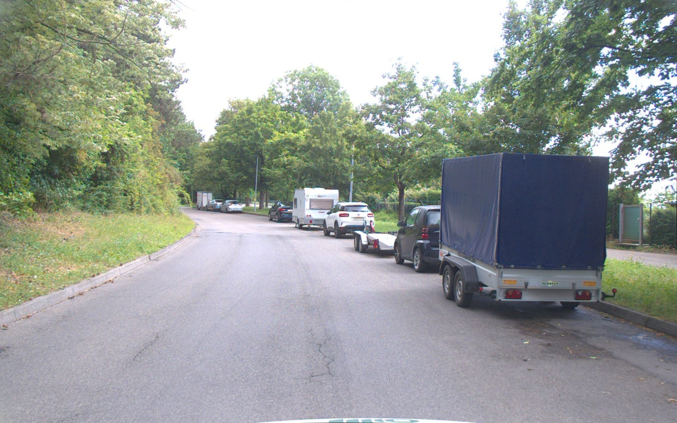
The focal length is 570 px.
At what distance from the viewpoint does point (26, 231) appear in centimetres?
1309

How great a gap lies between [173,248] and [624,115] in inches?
571

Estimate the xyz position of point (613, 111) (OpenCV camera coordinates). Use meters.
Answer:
(5.07, -1.73, 10.73)

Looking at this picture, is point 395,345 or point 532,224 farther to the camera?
point 532,224

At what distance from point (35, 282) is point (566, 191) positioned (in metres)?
8.43

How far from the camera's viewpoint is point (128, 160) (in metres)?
22.5

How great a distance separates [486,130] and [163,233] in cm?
1270

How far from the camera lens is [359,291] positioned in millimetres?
10349

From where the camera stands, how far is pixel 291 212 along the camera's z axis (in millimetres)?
45209

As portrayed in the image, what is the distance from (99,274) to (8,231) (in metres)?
2.40

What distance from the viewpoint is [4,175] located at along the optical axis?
43.8ft

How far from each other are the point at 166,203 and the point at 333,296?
27300 millimetres

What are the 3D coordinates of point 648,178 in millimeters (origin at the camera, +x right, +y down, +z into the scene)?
(4501, -419, 8406)

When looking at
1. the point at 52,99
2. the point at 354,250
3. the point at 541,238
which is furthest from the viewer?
the point at 354,250

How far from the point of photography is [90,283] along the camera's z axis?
10.4 metres

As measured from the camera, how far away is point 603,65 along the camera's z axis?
10979mm

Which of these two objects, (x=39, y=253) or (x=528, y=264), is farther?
(x=39, y=253)

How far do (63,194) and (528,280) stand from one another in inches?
545

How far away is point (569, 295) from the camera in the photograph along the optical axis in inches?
321

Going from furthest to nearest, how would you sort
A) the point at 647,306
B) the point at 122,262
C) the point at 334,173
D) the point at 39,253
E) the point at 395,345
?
the point at 334,173
the point at 122,262
the point at 39,253
the point at 647,306
the point at 395,345

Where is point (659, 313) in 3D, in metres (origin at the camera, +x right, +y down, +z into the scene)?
(4.38, 1.40, 7.91)

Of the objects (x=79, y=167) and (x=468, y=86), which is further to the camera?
(x=468, y=86)

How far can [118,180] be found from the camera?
71.9 feet
